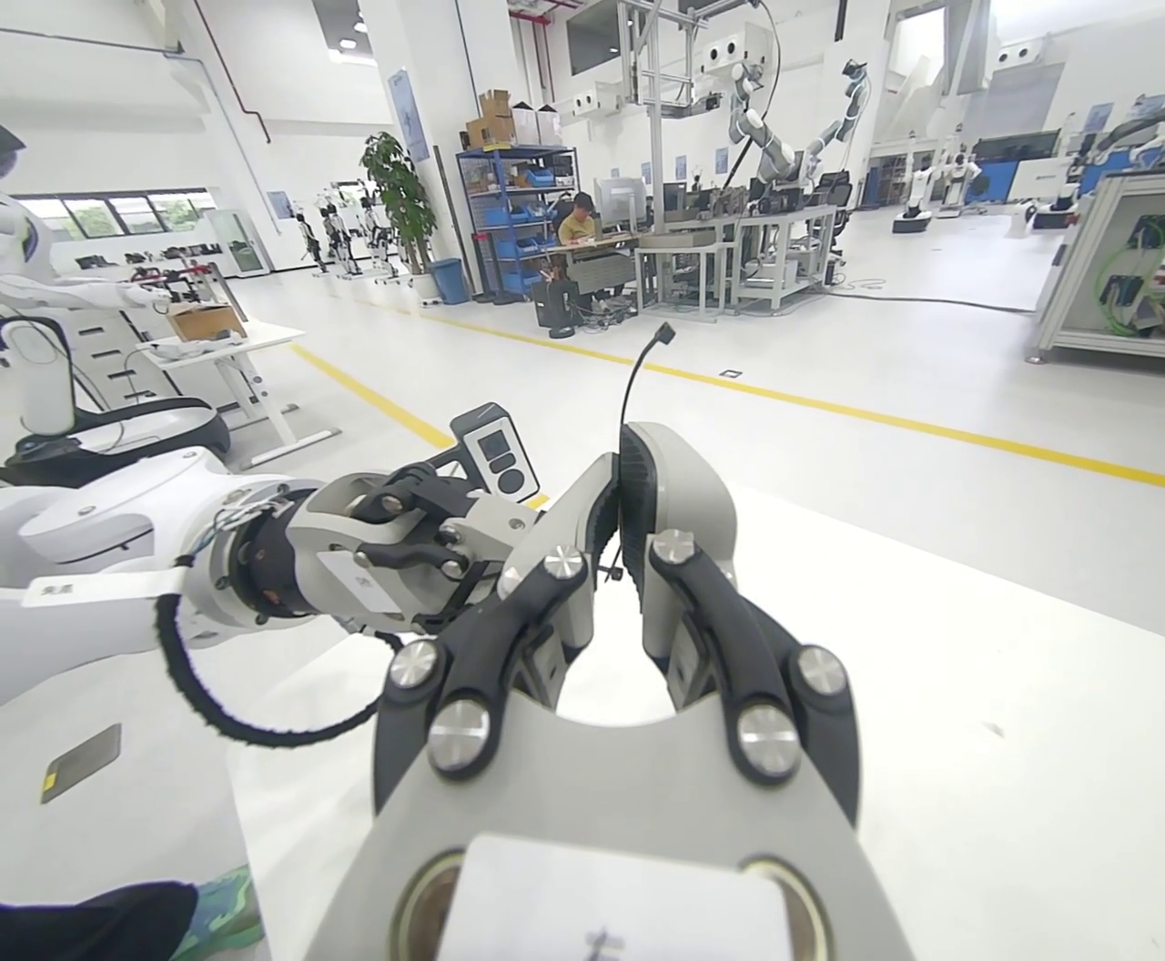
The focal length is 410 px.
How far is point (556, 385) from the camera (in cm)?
273.3
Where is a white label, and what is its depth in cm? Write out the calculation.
Position in the image: (528, 899)
Edge pixels: (454, 897), (782, 897)
Size in pixels = 782 - 454 = 328 px
Actual size ~ 3.6 cm
Depth = focal length * actual size / size in pixels = 410 * 3.6 / 328 = 4.5 cm
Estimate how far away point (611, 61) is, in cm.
558.1
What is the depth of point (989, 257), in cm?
437.5
